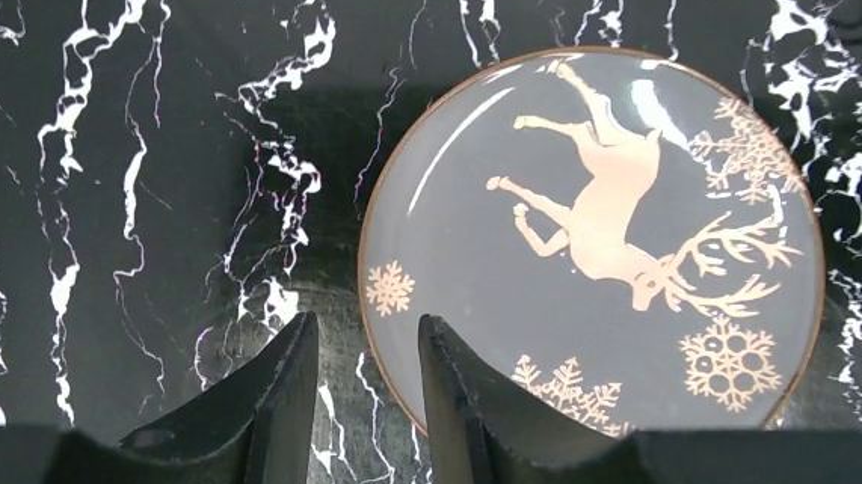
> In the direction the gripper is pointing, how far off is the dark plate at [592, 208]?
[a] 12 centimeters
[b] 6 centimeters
a
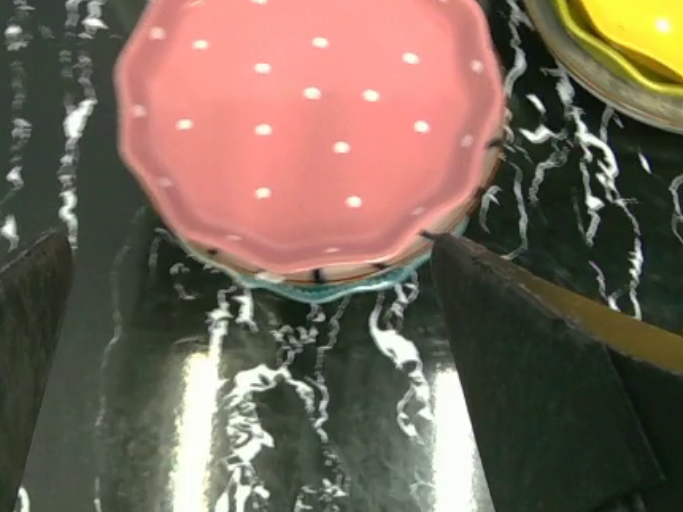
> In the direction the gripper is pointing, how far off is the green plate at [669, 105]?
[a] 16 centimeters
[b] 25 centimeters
a
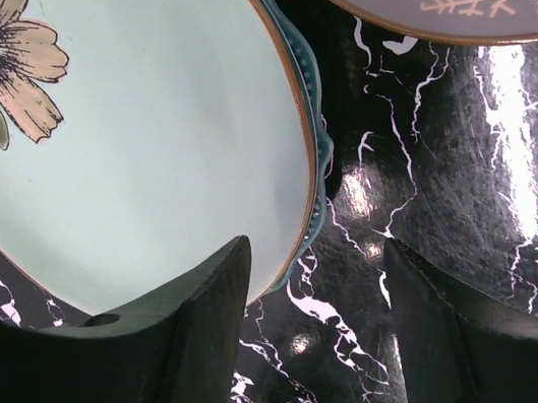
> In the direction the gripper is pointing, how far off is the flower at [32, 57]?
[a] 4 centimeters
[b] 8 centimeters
b
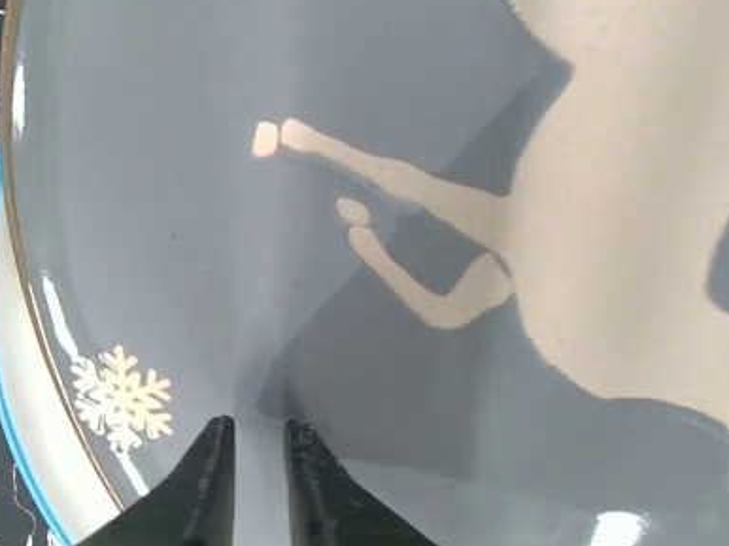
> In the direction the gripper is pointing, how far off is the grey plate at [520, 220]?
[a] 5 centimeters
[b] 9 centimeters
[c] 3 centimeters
c
